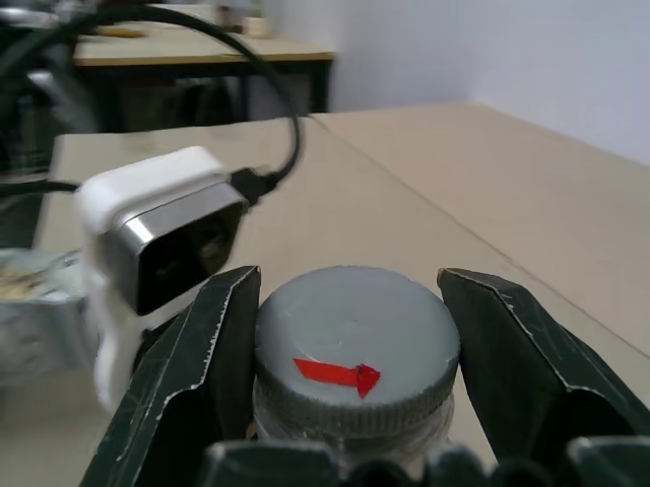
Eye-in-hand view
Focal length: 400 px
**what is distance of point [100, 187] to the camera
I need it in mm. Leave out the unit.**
113

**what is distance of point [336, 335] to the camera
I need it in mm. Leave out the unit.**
83

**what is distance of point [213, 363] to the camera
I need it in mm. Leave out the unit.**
62

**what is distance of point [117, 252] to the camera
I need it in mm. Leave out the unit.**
114

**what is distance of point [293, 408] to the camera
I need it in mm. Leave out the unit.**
74

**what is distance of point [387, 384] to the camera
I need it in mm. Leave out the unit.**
73

